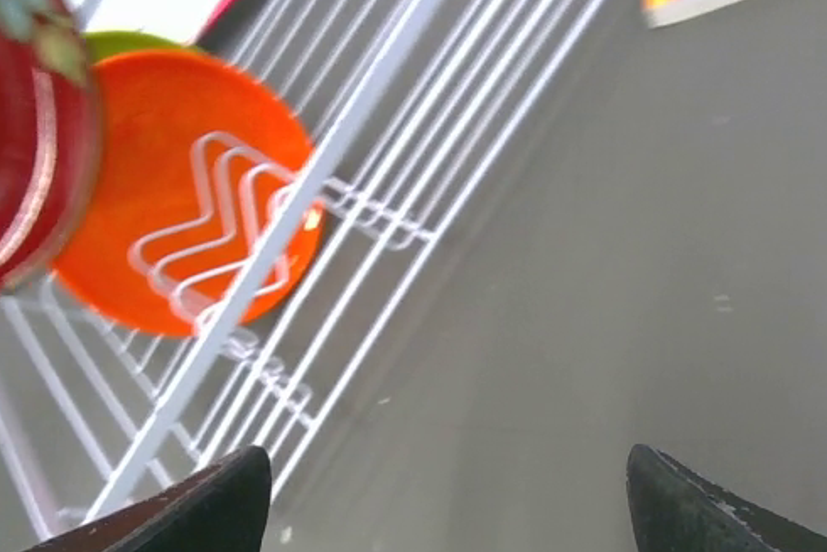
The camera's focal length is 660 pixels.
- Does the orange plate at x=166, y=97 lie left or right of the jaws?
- Left
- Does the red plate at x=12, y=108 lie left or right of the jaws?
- Left
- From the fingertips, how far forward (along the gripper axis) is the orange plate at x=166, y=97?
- Approx. 9.3 in
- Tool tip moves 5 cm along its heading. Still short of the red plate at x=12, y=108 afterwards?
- Yes
